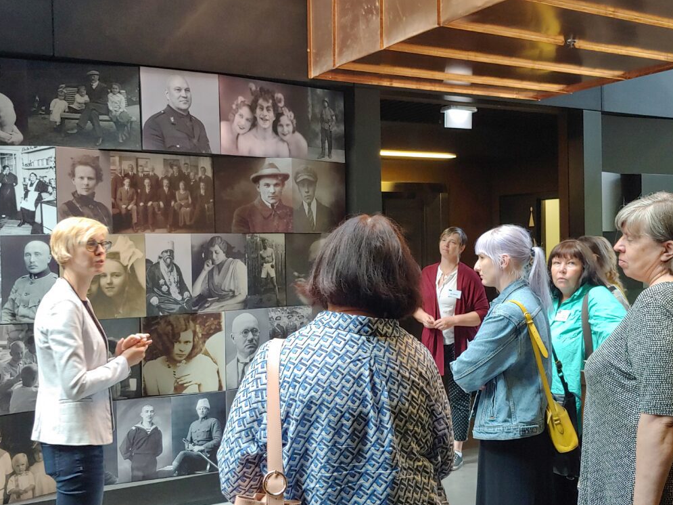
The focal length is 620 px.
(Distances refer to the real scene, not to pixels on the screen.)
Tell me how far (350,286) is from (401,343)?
8.1 inches

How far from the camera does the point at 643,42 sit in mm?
4023

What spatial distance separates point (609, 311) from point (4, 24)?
12.1ft

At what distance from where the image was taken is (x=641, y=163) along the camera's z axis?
6618mm

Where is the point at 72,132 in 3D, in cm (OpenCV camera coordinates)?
(-159, -72, 373)

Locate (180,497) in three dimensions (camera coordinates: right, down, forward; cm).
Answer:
(-102, 160, 404)

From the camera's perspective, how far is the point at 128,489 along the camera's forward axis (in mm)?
3858

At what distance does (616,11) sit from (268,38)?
2228mm

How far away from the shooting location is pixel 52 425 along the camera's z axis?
255 centimetres

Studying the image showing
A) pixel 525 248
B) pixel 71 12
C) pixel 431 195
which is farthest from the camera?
pixel 431 195

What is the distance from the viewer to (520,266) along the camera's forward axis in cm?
287

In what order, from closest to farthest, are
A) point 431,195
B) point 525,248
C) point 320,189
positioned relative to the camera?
point 525,248 < point 320,189 < point 431,195

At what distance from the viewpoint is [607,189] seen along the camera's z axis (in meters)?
6.25

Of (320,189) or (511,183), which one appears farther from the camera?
(511,183)

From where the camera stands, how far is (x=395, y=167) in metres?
7.96

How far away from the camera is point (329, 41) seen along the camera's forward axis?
13.9ft

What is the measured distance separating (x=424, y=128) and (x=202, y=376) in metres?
4.76

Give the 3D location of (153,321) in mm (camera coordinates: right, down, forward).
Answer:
(-1189, 450, 4016)

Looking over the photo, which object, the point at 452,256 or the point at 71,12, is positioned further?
the point at 452,256

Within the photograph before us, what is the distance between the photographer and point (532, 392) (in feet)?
8.94

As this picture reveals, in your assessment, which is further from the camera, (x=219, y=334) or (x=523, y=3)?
(x=219, y=334)

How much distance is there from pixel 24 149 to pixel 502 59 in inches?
121

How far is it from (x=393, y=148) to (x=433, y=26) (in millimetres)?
4213
